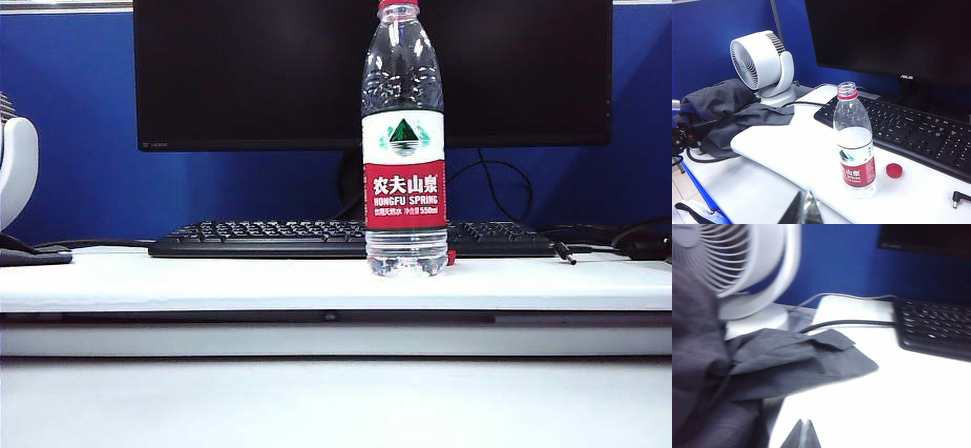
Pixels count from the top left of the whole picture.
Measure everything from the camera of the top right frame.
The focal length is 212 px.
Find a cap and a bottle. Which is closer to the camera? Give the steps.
Cap: at (894, 171), depth ≈ 44.1 cm
Bottle: at (854, 139), depth ≈ 33.5 cm
Compare the depths: 33.5 < 44.1
Closer: bottle
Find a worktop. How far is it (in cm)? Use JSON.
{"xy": [812, 154], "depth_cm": 53.7}
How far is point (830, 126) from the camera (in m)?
0.62
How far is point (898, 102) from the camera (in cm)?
61.5
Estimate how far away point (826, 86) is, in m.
0.89
